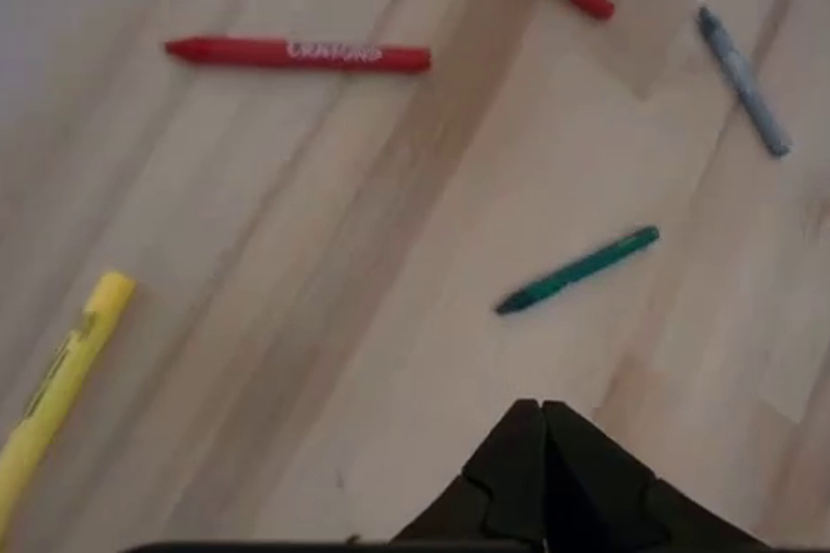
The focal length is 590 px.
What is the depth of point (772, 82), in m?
0.31
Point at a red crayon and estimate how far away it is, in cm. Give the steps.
Pixel: (273, 53)
Edges: (164, 48), (430, 59)
Size in the image = √((430 − 164)² + (59 − 48)²) = 266 px
True size ≈ 8.7 cm
Depth = focal length × true size / size in the image = 590 × 8.7 / 266 = 19.3 cm
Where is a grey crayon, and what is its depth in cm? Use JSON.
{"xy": [738, 71], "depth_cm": 29.6}
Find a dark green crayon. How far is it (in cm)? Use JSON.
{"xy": [612, 253], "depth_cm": 26.1}
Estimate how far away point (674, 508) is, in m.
0.07
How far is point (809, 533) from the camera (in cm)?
33.9
